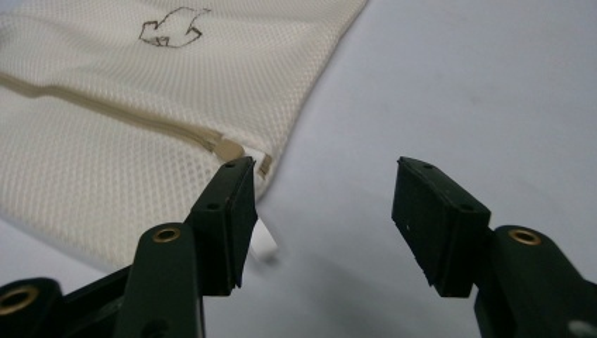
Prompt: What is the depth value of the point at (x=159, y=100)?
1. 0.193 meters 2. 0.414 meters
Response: 1

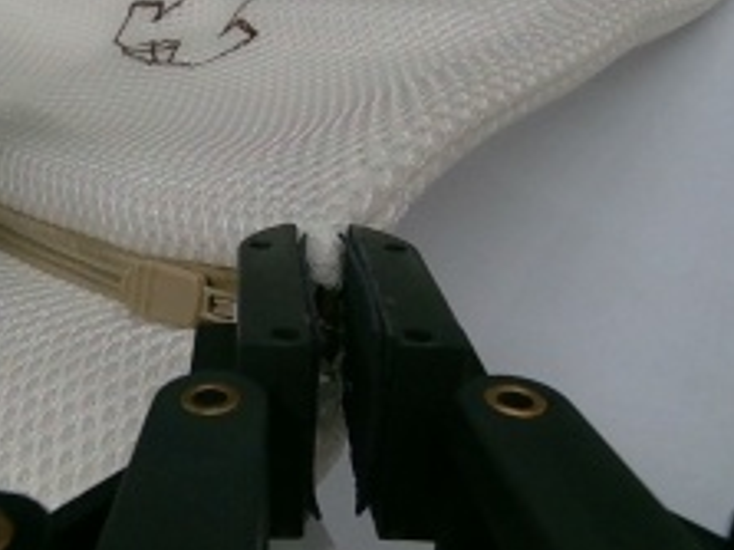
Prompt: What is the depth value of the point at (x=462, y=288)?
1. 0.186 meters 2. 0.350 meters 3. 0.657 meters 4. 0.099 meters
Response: 1

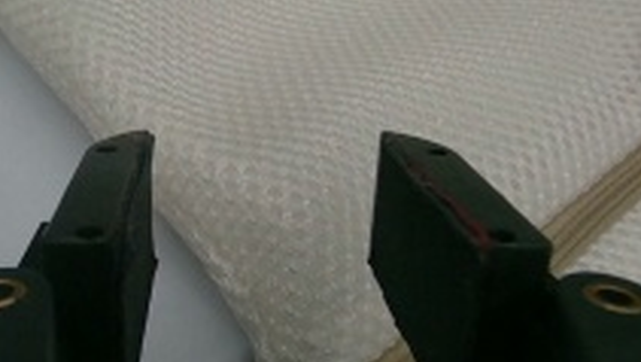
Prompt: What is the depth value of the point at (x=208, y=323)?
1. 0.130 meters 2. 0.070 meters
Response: 1

